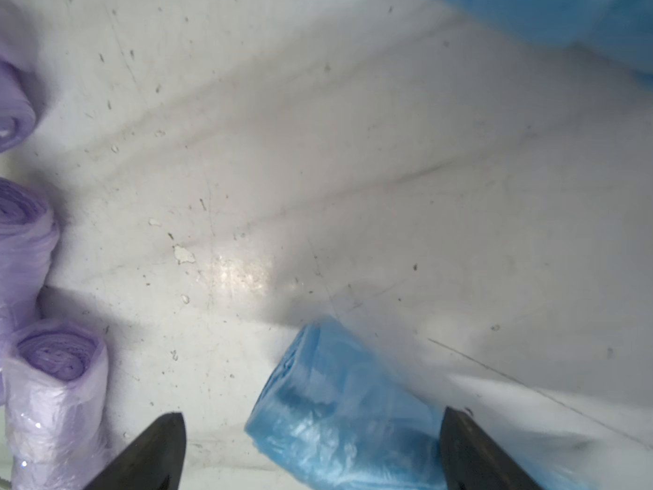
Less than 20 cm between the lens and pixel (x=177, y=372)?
yes
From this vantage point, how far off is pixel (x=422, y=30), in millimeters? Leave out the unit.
84
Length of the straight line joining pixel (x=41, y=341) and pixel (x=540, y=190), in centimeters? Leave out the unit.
18.9
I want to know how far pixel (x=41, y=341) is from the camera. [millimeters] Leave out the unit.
125
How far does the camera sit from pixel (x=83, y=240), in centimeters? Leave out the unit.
12.3
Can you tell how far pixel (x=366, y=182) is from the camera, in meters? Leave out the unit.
0.098
